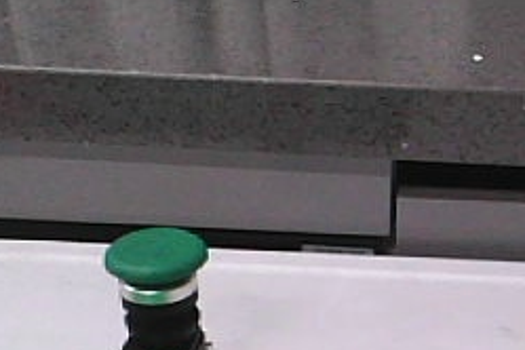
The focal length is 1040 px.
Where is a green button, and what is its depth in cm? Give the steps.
Pixel: (150, 258)
Endpoints: (104, 258), (205, 258)
Apparent span = 205 - 104 = 101 px
Real span ~ 3.7 cm
Distance = focal length * real span / apparent span = 1040 * 3.7 / 101 = 38.1 cm
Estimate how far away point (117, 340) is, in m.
0.48
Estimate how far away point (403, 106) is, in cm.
50.6
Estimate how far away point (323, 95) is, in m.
0.51
